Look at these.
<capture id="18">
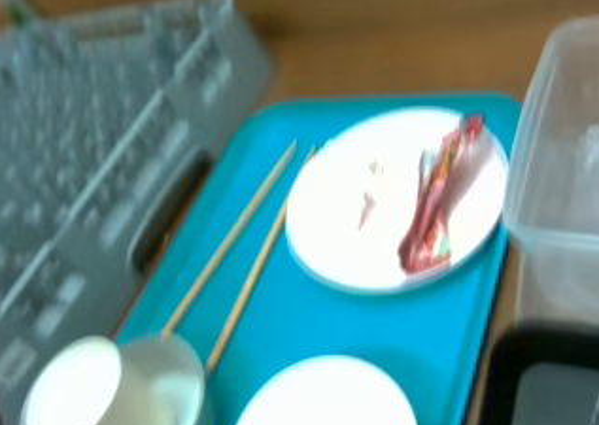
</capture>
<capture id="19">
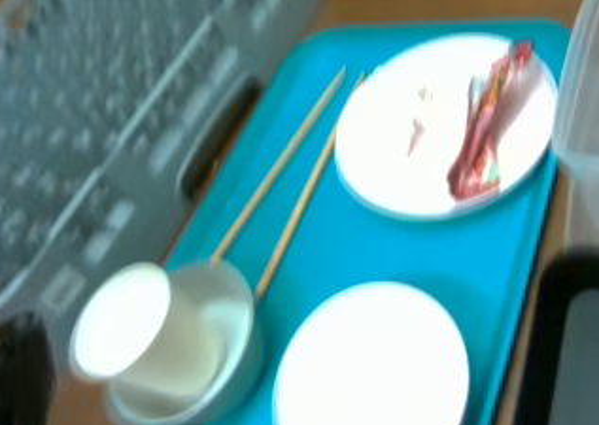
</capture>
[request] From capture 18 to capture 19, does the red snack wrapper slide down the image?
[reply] no
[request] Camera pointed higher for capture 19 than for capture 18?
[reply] no
